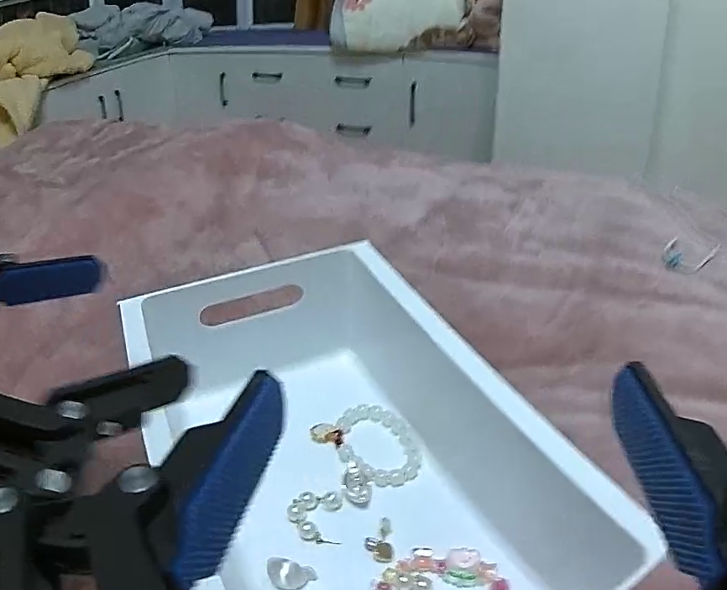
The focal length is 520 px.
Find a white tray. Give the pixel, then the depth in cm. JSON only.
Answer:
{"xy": [518, 424], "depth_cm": 24.1}

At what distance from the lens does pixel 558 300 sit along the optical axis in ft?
1.468

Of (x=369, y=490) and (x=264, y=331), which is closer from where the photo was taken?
(x=369, y=490)

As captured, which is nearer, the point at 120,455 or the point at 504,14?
the point at 120,455

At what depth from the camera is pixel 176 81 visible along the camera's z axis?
1.948 metres

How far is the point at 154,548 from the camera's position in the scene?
7.3 cm

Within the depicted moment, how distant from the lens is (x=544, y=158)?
117.3 centimetres

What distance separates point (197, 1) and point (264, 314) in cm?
272.5

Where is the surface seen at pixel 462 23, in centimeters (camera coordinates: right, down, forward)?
(27.7, -80.5, 136.5)

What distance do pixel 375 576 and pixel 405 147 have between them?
153.5 cm

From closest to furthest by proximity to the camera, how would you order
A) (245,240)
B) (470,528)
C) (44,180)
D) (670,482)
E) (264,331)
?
1. (670,482)
2. (470,528)
3. (264,331)
4. (245,240)
5. (44,180)

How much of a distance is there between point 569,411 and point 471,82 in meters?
1.316

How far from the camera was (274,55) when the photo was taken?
169.7cm

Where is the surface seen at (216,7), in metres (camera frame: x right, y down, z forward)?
(-0.851, -1.493, 2.383)

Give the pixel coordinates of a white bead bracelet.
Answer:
(385, 446)

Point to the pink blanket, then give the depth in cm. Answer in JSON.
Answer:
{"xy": [703, 315], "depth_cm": 39.9}

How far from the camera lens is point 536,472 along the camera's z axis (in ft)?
0.769

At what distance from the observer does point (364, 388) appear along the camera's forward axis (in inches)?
15.58

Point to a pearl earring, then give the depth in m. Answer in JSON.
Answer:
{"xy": [303, 505], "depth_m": 0.309}

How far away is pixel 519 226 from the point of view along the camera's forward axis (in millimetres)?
564

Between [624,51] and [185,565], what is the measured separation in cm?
121.7
